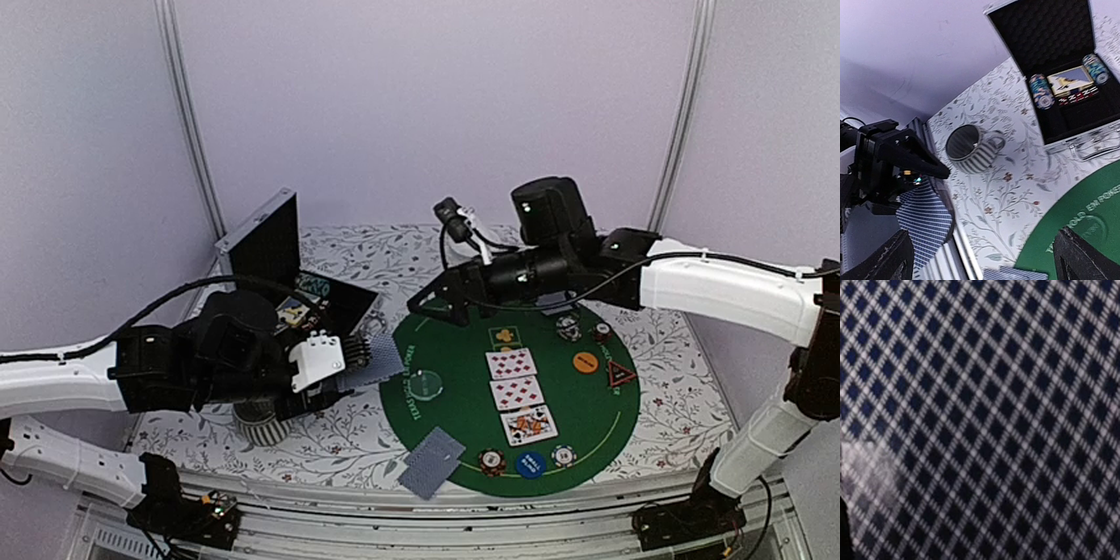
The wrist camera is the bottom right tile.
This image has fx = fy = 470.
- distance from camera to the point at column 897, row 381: 7.3 cm
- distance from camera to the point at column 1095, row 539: 6.2 cm
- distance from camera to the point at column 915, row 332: 7.3 cm
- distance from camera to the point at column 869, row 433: 7.4 cm
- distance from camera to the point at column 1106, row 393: 6.2 cm
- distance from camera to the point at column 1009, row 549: 6.6 cm
